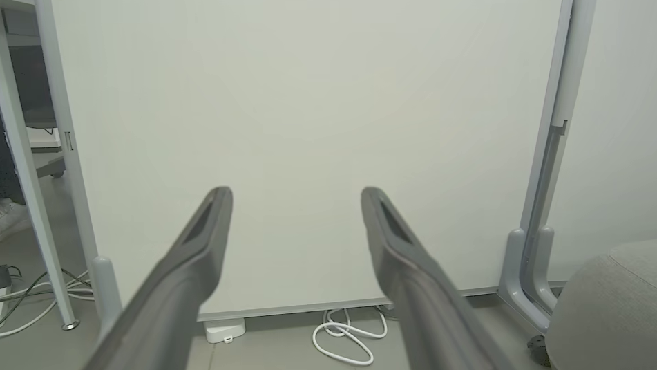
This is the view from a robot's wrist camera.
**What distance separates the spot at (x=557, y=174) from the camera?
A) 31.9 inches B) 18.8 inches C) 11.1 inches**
A) 31.9 inches

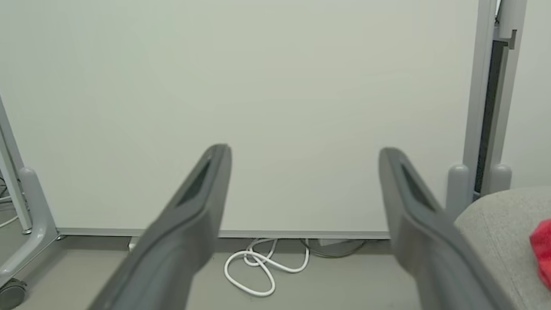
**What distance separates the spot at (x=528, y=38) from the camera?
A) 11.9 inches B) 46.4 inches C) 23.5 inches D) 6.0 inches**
C) 23.5 inches

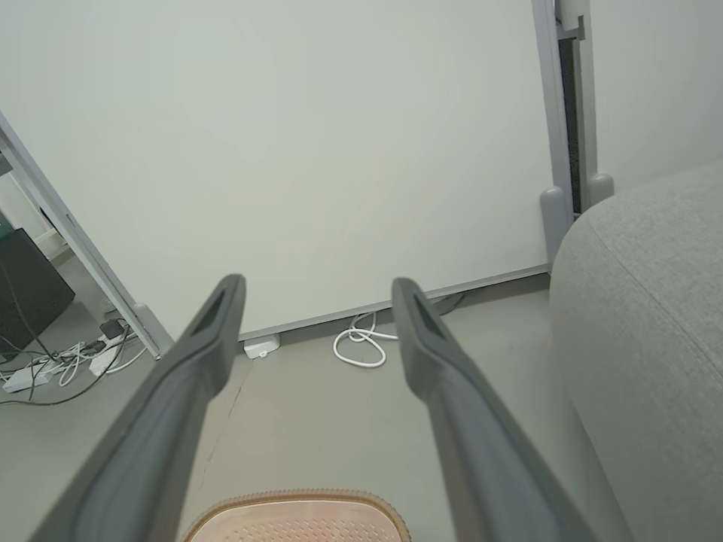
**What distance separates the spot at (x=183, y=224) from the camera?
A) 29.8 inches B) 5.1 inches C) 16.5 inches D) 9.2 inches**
A) 29.8 inches

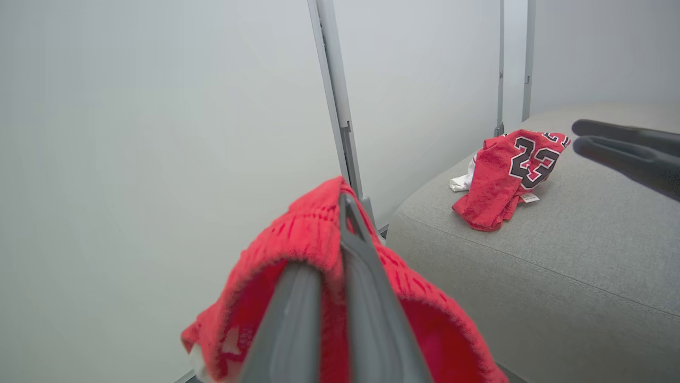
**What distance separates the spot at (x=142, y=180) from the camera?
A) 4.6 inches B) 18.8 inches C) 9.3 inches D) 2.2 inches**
B) 18.8 inches

